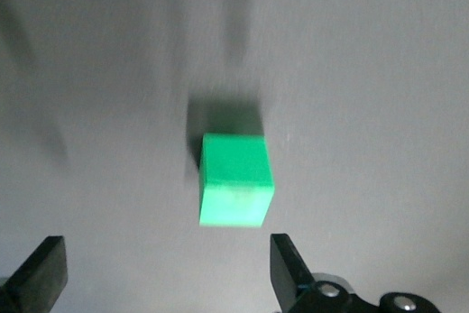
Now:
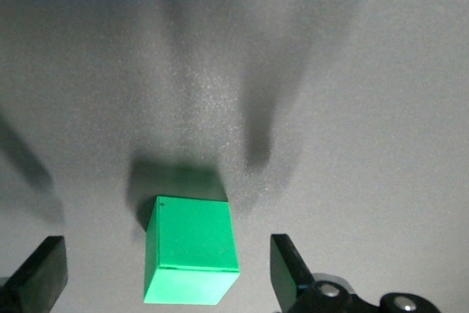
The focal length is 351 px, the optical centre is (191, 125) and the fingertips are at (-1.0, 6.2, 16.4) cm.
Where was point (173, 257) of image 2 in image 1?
[218, 183]
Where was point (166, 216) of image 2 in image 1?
[211, 152]
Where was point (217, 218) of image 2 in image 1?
[254, 149]
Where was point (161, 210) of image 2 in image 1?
[208, 147]
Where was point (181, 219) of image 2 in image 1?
[224, 154]
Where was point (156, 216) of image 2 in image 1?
[204, 152]
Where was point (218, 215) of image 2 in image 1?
[255, 150]
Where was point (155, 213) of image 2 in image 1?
[203, 146]
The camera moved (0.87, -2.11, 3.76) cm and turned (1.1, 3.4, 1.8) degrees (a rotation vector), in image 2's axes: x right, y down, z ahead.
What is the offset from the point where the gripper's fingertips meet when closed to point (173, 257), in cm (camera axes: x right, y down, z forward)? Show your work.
Same point in image 1: (218, 183)
Lens distortion: small
Without the rotation = (218, 183) rotated by (-1.1, -3.4, -1.8) degrees = (199, 189)
Disparity in y = 189 - 257 = -68 px
Pixels from centre = 189 - 125 = 64 px
Depth = (focal length · move down - pixels from centre · move ahead) / disparity = (351 · (-2.11) - 64 · 3.76) / (-68) = (-740.61 - 240.64) / (-68) = -981.25 / (-68) = 14.4 cm
Right of the camera = (x - centre x) · depth / focal length = (173 - 191) · 14.4 / 351 = -0.7 cm
Down from the camera = (y - centre y) · depth / focal length = (257 - 125) · 14.4 / 351 = 5.4 cm
From the fingertips = (right, down, depth) - fingertips = (-0.7, 5.4, 14.4) - (-1.0, 6.2, 16.4) = (0.3, -0.8, -2.0) cm
Would closing now pinch that exact spot? yes
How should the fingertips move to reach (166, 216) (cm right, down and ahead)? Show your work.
Same point in image 1: (211, 152)
Lens distortion: small
Without the rotation = (211, 152) rotated by (-1.1, -3.4, -1.8) degrees = (191, 158)
Disparity in y = 158 - 216 = -58 px
Pixels from centre = 158 - 125 = 33 px
Depth = (focal length · move down - pixels from centre · move ahead) / disparity = (351 · (-2.11) - 33 · 3.76) / (-58) = (-740.61 - 124.08) / (-58) = -864.69 / (-58) = 14.9 cm
Right of the camera = (x - centre x) · depth / focal length = (166 - 191) · 14.9 / 351 = -1.1 cm
Down from the camera = (y - centre y) · depth / focal length = (216 - 125) · 14.9 / 351 = 3.9 cm
From the fingertips = (right, down, depth) - fingertips = (-1.1, 3.9, 14.9) - (-1.0, 6.2, 16.4) = (-0.1, -2.3, -1.5) cm
Would closing now pinch that exact spot? no
